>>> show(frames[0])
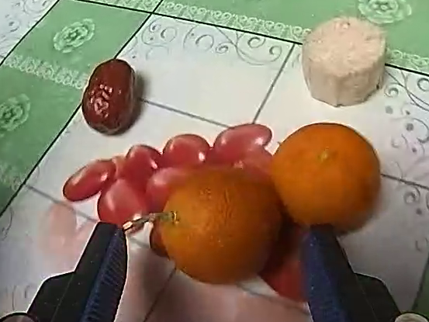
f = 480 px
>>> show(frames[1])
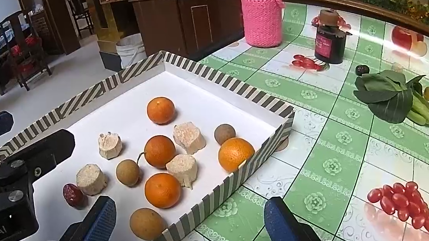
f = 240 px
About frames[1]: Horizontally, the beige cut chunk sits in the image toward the left.
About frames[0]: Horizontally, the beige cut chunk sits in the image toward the right.
